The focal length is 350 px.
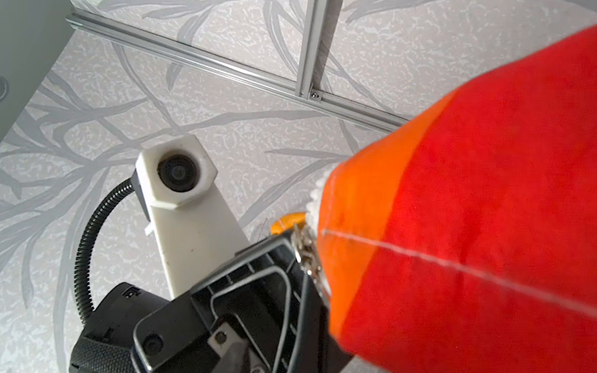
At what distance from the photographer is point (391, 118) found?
0.79 meters

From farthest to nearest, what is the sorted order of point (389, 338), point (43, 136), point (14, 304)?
point (43, 136) > point (14, 304) > point (389, 338)

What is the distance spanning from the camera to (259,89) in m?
0.82

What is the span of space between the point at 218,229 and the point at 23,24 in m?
0.77

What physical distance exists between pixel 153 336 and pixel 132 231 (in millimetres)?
614

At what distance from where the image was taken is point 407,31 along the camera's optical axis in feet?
1.87

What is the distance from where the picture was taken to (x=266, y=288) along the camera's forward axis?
0.526 feet

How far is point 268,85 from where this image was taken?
2.631 feet

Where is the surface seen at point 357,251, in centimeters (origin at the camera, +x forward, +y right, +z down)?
(7.2, 1.2, 1.2)

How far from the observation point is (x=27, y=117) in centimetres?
75.7

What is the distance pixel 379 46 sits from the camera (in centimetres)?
61.8

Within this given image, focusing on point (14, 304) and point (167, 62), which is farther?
point (167, 62)

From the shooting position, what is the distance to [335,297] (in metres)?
0.08

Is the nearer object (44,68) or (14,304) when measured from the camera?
(14,304)

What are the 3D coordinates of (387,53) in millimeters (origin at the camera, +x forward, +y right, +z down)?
(630, 167, -232)

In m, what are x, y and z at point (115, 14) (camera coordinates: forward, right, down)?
(0.776, -0.402, -0.358)

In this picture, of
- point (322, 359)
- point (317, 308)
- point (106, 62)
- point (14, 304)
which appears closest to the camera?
point (317, 308)

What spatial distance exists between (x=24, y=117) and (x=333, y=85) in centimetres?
65.2

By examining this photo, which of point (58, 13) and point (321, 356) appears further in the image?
point (58, 13)

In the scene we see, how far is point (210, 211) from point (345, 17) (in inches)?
19.54

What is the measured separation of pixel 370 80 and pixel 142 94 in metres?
0.50

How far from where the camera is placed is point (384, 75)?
2.250 ft

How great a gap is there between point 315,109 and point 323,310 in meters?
0.72
